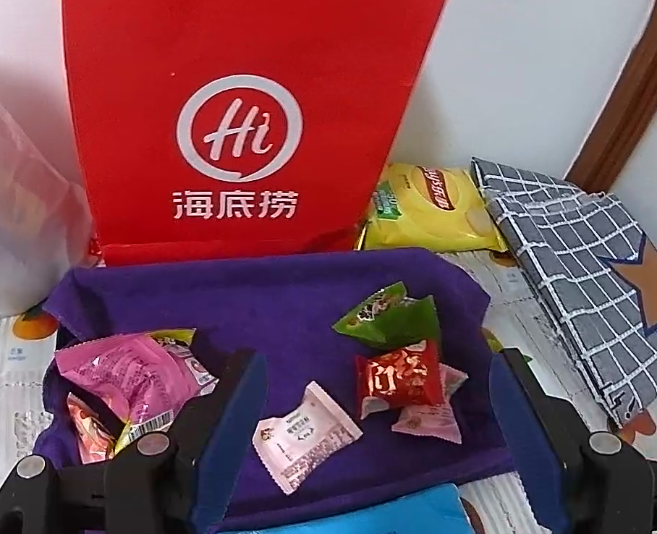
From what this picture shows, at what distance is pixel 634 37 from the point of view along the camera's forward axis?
18.22 inches

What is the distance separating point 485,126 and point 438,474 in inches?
16.68

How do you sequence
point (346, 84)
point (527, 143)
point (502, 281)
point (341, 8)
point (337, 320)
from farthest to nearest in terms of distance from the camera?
point (527, 143) > point (502, 281) > point (337, 320) > point (346, 84) > point (341, 8)

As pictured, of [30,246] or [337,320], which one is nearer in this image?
[30,246]

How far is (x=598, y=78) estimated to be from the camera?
0.51 meters

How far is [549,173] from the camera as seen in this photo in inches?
25.06

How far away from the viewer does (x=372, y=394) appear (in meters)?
0.32

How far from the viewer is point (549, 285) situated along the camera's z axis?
0.40 meters

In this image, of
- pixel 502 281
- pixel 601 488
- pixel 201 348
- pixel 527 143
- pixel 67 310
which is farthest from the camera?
pixel 527 143

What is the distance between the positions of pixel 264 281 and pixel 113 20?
0.24 metres

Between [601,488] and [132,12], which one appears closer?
[601,488]

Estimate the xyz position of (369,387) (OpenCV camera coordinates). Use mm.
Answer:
(29, 89, 321)

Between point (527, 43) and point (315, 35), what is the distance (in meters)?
0.34

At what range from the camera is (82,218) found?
1.156 feet

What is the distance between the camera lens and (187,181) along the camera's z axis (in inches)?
11.79

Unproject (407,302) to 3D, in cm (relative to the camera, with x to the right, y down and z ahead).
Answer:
(5.9, 2.7, 33.1)

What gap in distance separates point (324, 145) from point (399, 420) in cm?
20.8

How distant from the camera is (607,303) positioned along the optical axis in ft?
1.42

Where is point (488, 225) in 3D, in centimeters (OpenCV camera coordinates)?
(17.6, -4.5, 46.7)

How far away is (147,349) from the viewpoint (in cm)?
26.1

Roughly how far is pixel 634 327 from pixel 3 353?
628 mm

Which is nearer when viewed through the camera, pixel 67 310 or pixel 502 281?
pixel 67 310

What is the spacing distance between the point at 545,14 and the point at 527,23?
1.18 inches
